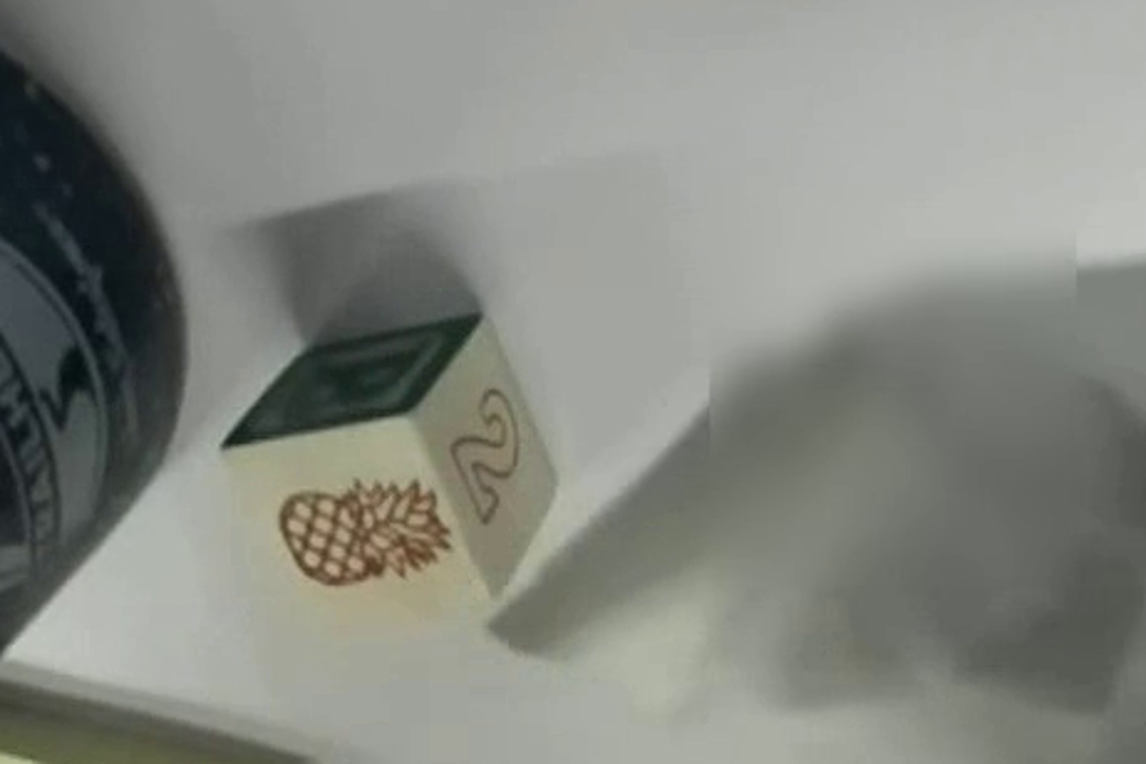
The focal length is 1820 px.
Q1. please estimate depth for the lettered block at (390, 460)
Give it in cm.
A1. 23.8 cm

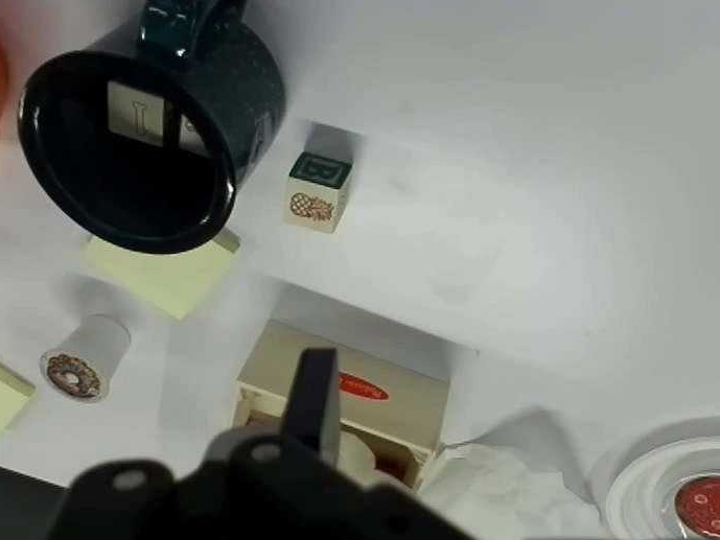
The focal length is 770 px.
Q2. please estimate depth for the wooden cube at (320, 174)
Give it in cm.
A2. 42.2 cm

